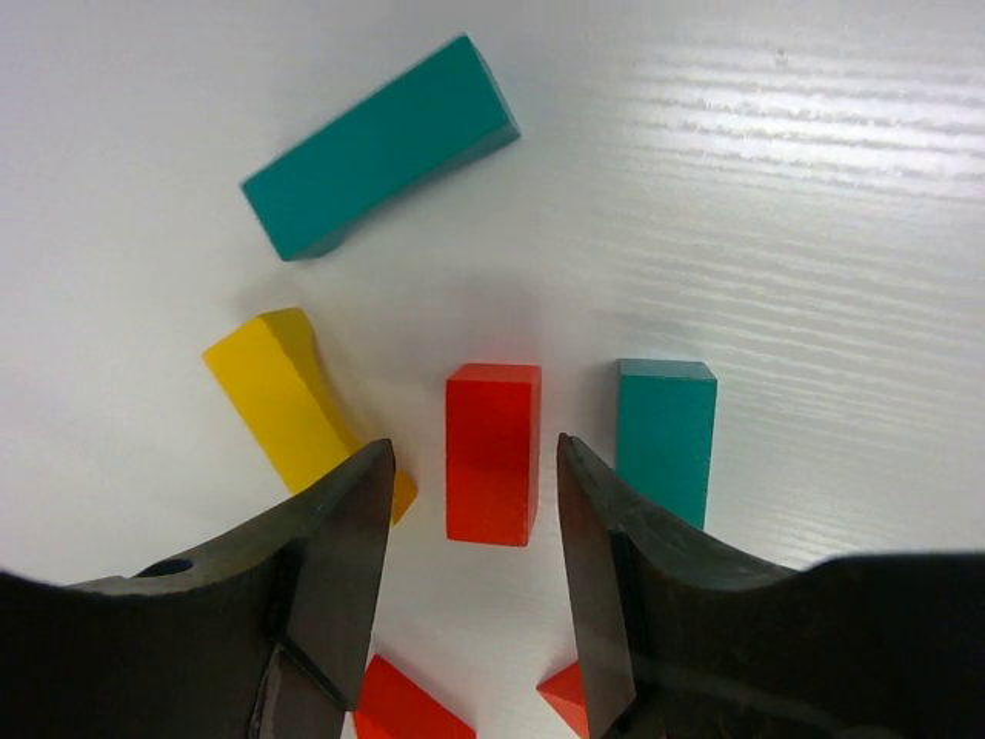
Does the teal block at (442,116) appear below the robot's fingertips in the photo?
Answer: no
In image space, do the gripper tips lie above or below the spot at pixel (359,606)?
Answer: above
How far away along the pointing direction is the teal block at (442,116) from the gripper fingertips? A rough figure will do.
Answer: 7 centimeters
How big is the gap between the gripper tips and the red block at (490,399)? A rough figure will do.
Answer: 2 centimeters
